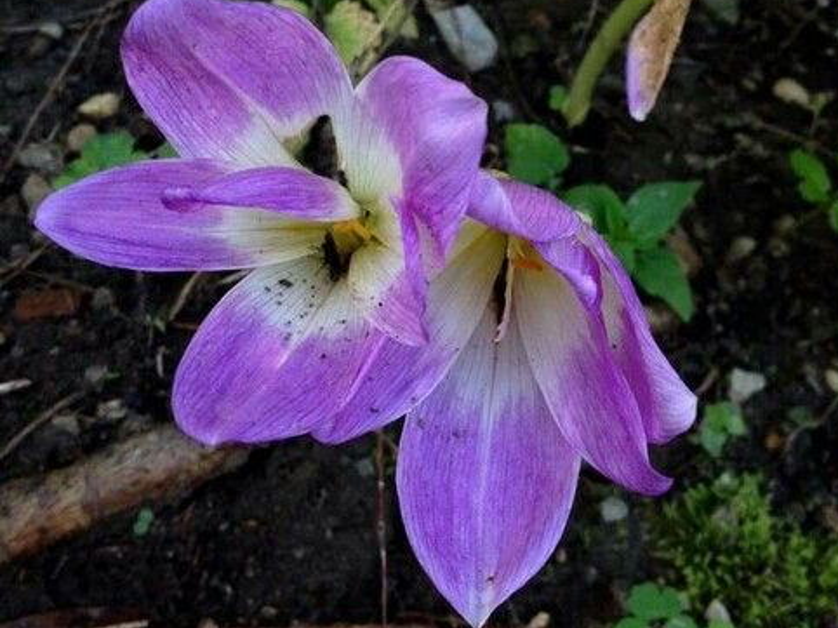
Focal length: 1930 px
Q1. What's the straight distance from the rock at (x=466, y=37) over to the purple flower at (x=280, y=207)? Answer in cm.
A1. 23.4

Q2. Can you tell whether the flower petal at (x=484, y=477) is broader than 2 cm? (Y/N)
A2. Y.

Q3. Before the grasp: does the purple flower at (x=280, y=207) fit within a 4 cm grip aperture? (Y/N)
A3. N.

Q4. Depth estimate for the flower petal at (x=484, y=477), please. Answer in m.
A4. 0.468

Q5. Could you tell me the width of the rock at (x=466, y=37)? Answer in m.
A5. 0.016

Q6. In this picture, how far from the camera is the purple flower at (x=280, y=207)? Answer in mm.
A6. 432

